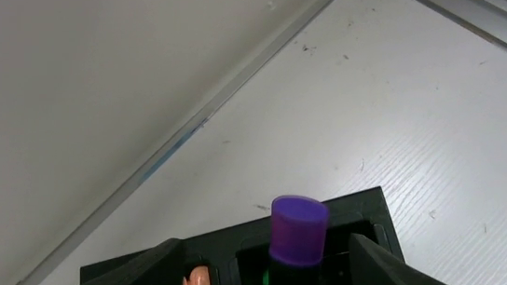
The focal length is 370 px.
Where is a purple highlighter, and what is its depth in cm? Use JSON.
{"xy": [299, 217], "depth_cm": 15.6}
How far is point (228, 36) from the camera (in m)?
0.373
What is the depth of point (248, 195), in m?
0.356
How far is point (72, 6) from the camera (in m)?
0.255
